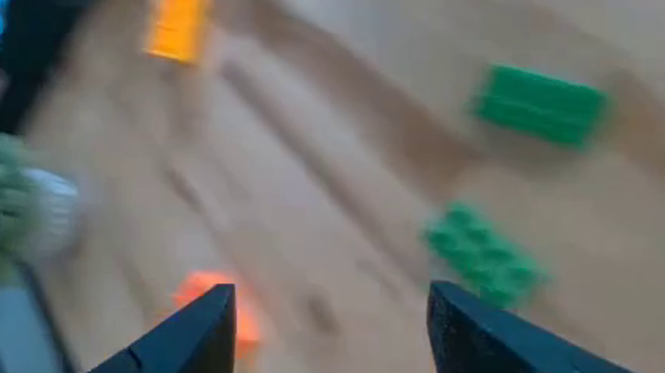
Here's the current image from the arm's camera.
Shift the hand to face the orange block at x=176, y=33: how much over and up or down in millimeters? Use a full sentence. The end effector points straight at the orange block at x=176, y=33 after shifting 112 mm to the left and 48 mm up.
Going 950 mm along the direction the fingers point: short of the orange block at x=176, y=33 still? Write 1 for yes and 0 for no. 0
